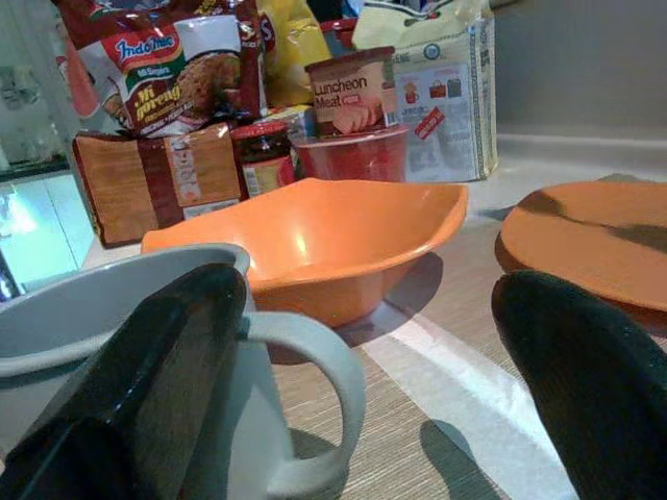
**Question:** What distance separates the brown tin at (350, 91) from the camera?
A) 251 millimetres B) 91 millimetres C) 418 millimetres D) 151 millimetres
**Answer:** C) 418 millimetres

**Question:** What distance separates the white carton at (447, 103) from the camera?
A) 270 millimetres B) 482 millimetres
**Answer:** B) 482 millimetres

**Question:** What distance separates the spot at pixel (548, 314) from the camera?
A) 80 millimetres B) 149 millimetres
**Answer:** A) 80 millimetres

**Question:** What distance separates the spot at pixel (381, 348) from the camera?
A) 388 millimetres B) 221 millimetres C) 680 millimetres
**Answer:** B) 221 millimetres

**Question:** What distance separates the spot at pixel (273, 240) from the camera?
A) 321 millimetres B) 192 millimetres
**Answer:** A) 321 millimetres

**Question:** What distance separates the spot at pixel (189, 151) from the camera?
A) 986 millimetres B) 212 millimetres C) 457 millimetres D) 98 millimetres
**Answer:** C) 457 millimetres

